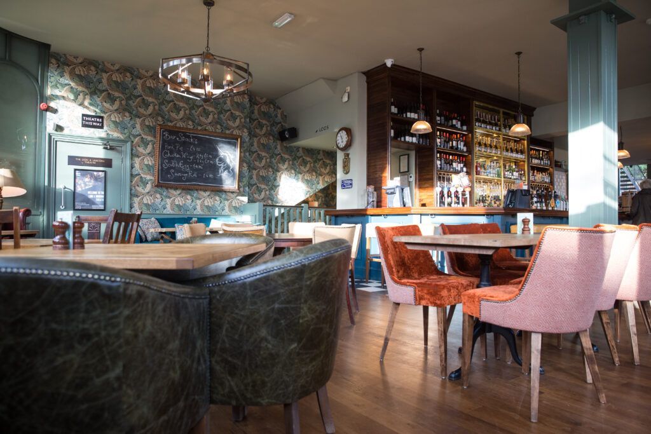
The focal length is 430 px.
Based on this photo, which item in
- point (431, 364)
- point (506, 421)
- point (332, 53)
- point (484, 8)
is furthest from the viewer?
point (332, 53)

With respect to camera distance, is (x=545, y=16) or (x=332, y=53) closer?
(x=545, y=16)

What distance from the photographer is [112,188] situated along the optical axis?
694 centimetres

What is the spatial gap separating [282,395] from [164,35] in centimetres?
605

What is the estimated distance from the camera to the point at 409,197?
6363 millimetres

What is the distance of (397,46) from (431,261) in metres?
4.30

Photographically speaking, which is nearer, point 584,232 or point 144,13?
point 584,232

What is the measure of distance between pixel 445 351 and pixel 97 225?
216 inches

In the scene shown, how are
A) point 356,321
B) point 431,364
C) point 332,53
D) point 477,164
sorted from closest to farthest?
point 431,364
point 356,321
point 332,53
point 477,164

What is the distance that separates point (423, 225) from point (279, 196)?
4.49m

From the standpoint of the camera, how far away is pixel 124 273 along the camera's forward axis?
880mm

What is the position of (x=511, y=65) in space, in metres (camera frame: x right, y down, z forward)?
(3.12, -2.55, 7.18)

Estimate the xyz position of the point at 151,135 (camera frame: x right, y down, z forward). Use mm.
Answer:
(-2948, -1390, 7254)

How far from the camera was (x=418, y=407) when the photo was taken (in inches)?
78.2

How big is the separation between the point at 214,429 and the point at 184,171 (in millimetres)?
6339

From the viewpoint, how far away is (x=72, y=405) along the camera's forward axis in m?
0.84

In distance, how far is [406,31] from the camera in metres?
5.92

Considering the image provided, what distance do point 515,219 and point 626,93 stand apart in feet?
15.8

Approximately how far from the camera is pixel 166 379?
994 millimetres

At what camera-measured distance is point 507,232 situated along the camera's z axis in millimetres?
5695

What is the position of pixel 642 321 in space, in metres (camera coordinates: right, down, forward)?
(2.81, 0.93, 3.79)

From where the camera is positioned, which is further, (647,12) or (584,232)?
(647,12)

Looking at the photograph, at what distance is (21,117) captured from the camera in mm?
6098
